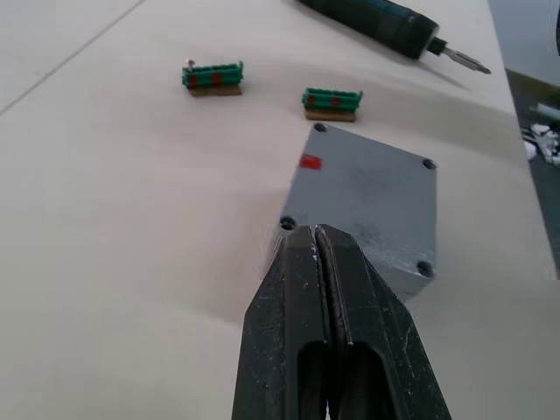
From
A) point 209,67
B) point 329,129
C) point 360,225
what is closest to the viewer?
point 360,225

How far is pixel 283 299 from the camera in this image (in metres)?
0.07

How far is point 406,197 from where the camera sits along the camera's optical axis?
0.538ft

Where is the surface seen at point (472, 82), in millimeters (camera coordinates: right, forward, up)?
(183, 327, 122)

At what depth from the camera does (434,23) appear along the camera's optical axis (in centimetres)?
30.6

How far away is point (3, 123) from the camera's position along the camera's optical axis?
20.5 centimetres

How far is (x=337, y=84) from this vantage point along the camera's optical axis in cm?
28.8

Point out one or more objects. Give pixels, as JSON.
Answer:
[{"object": "electric screwdriver", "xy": [372, 13]}]

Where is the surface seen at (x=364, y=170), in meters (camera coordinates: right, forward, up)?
(0.041, 0.167, 0.019)

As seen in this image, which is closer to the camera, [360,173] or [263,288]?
[263,288]

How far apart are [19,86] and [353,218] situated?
23.4 cm

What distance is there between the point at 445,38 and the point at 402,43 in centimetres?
8.6

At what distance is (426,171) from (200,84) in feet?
0.55

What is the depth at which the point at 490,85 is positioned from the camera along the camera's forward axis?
0.33 metres

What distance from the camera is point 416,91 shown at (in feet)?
0.99

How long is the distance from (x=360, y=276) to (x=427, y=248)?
89mm

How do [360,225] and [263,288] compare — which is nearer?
[263,288]

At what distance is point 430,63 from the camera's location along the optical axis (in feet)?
1.09
